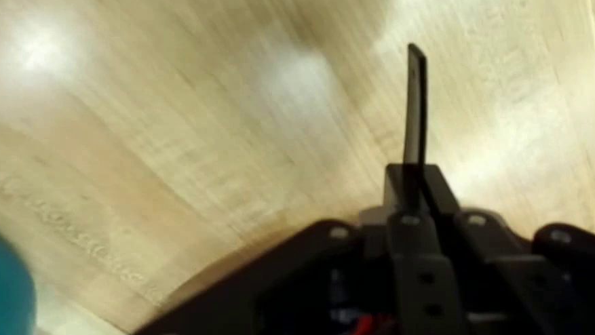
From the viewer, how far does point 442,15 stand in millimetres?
177

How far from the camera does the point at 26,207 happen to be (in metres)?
0.211

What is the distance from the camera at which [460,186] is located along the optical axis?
230 millimetres

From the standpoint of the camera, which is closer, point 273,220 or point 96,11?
point 96,11

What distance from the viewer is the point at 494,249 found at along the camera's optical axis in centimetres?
11.2

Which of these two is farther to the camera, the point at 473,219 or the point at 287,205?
the point at 287,205

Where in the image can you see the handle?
(416,103)

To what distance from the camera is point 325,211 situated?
0.231 m

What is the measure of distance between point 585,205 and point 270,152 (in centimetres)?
16.5

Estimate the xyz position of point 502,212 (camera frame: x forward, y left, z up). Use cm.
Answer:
(24.3, -10.2, -2.2)

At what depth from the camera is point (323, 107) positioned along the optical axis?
0.197 m

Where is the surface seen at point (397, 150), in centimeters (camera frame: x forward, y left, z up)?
(21.4, -4.4, 0.8)

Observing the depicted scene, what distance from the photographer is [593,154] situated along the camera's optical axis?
227mm

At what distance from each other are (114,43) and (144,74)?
0.048 ft

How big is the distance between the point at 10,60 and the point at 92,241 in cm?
8.8

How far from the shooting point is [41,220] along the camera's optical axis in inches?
8.49

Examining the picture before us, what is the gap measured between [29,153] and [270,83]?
9.5 centimetres
